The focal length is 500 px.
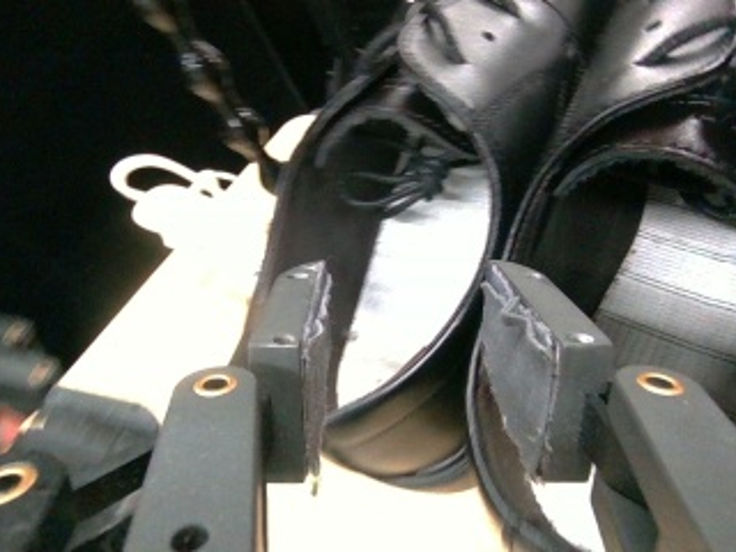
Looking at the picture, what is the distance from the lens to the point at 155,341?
1.508 ft

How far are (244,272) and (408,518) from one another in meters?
0.270

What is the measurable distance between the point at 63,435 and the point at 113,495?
11.7 cm

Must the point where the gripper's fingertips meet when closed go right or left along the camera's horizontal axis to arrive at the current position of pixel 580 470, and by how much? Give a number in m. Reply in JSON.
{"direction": "right", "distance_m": 0.022}

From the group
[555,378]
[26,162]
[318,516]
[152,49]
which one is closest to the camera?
[555,378]

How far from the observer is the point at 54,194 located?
101.7 centimetres

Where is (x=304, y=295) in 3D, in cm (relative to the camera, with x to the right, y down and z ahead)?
(-1.1, 0.4, 9.1)

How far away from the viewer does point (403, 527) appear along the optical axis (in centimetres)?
28.5

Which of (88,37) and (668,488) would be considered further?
(88,37)

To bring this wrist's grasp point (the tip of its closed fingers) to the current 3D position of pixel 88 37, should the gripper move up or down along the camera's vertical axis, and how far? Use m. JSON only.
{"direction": "up", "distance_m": 0.496}

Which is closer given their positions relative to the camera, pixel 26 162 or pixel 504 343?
pixel 504 343

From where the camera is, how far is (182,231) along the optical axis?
0.448 meters

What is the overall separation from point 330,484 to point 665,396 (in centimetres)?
28.6

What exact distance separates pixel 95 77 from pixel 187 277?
31.09 inches

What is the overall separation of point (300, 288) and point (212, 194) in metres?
0.434

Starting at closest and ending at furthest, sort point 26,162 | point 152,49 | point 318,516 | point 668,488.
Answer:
point 668,488 → point 318,516 → point 26,162 → point 152,49

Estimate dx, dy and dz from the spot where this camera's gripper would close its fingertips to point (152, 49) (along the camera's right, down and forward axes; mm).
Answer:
(-498, -522, 1016)

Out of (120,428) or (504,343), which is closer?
(504,343)

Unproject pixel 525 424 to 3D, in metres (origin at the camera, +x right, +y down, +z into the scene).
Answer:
(0.025, 0.024, 0.080)

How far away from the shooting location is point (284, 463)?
8.0 cm

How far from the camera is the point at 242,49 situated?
1.442 m

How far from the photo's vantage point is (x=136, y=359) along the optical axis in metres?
0.453

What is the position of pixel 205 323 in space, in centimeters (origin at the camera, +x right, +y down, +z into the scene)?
(-14.5, 4.2, 44.7)

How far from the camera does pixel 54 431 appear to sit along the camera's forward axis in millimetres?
163

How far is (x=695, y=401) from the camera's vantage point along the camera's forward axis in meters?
0.063

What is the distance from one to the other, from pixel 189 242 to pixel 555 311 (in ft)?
1.380

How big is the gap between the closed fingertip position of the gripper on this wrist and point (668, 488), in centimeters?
6.8
